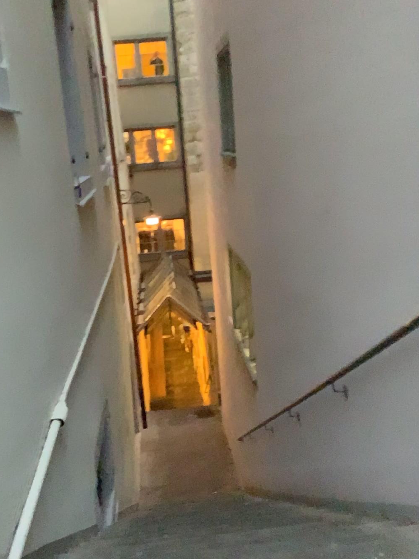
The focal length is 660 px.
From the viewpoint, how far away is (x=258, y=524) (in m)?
3.19

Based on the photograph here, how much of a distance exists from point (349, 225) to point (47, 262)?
1675mm

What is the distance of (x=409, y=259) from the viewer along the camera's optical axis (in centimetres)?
269

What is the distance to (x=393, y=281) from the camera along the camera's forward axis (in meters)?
2.87

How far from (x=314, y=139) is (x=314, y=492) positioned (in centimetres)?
248

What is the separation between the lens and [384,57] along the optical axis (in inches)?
109

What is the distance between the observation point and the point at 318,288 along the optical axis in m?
4.20

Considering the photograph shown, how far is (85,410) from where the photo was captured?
4357mm

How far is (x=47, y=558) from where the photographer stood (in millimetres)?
2703

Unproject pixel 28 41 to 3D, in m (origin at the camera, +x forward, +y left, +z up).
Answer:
(3.70, 1.00, 1.31)

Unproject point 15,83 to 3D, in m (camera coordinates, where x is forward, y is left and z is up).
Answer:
(3.33, 0.97, 0.98)

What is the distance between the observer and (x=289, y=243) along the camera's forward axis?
4.72 metres

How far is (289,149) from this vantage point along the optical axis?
175 inches

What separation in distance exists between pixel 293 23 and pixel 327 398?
2.35 meters

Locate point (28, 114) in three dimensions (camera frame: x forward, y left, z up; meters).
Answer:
(3.49, 0.95, 0.87)
